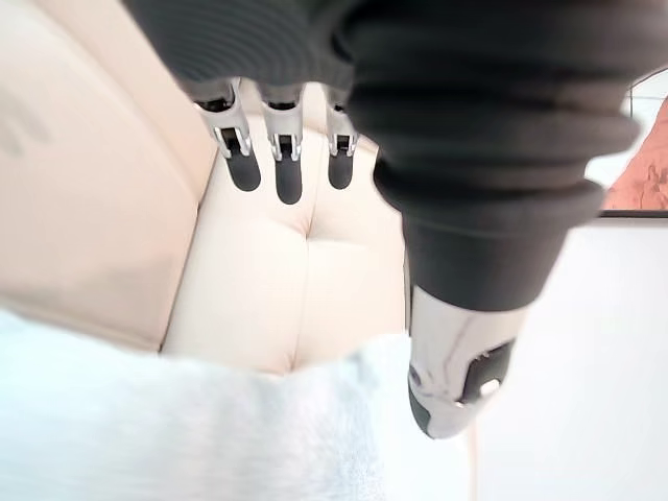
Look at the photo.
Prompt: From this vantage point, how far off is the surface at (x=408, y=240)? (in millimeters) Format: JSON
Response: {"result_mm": 72}

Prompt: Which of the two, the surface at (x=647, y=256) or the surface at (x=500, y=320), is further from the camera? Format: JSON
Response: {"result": "surface at (x=647, y=256)"}

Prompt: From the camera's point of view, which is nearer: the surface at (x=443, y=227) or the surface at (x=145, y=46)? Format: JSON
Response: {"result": "surface at (x=443, y=227)"}

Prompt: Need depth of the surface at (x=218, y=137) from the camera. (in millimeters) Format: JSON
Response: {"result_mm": 157}

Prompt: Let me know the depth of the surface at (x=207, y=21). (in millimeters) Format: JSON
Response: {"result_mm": 61}

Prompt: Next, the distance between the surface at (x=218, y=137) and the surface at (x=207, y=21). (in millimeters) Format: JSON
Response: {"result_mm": 103}

